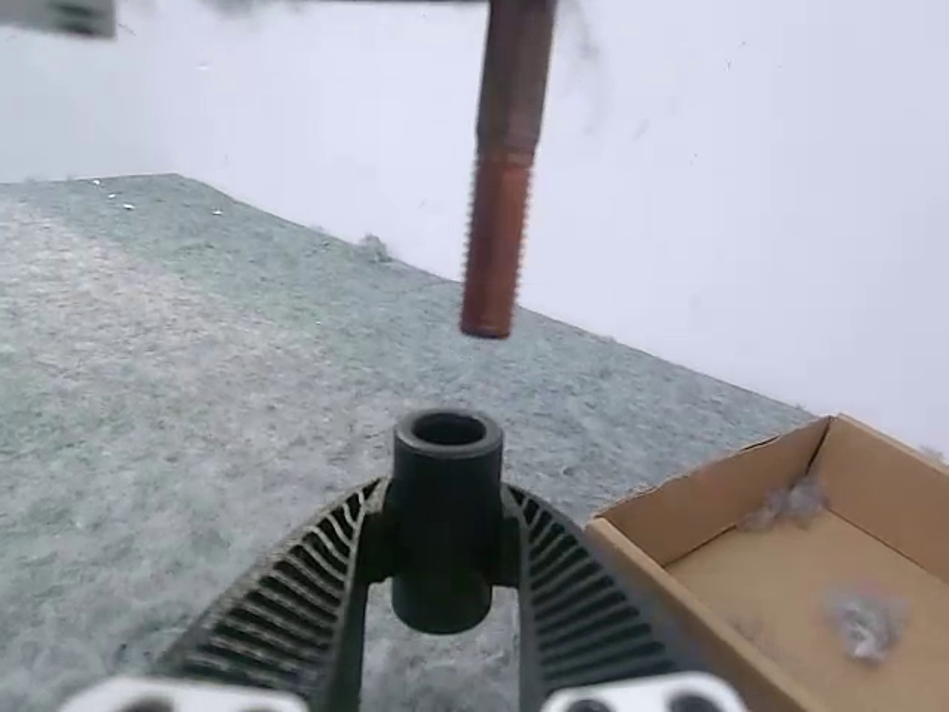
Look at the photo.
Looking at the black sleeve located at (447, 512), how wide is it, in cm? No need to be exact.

Roughly 2 cm.

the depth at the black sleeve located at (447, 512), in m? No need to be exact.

Roughly 0.11 m.

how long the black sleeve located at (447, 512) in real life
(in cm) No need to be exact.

Roughly 4 cm.

